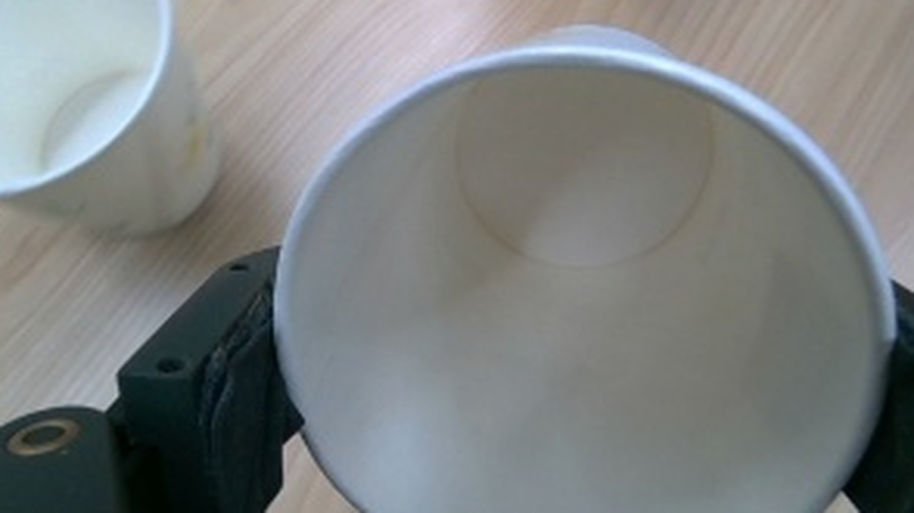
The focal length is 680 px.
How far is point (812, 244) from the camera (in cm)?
8.7
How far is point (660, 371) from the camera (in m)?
0.118
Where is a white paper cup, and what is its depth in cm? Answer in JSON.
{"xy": [586, 331], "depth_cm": 13.9}
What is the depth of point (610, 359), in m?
0.128
